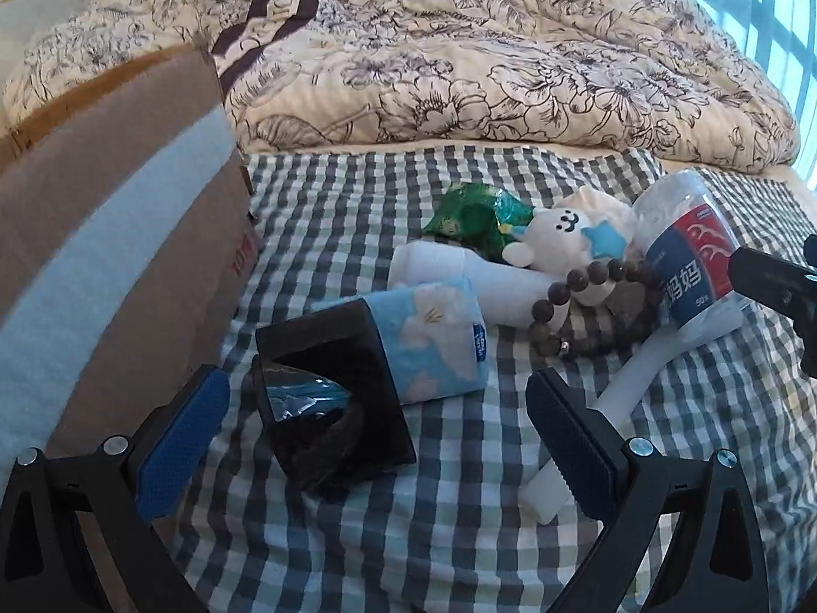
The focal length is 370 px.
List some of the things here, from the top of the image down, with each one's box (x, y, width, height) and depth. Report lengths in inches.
green plastic package: [423, 183, 111, 79], 8.8 in
white plush toy: [502, 186, 134, 120], 6.9 in
white plastic bottle: [388, 240, 181, 92], 7.0 in
dark bead bracelet: [529, 259, 134, 100], 6.8 in
blue tissue pack: [316, 280, 173, 124], 5.9 in
black box: [251, 299, 165, 198], 4.8 in
white plastic handle: [519, 311, 224, 213], 4.7 in

